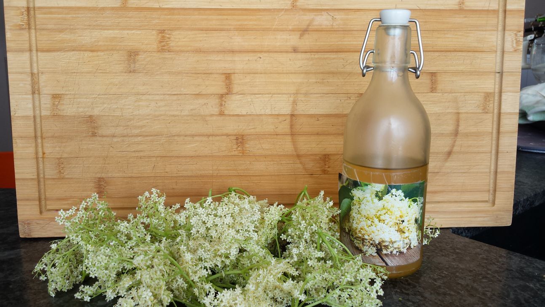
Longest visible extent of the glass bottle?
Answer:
Approximately 10.2 inches
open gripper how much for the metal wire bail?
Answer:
Approximately 2.5 inches
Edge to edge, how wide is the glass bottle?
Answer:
Approximately 3.3 inches
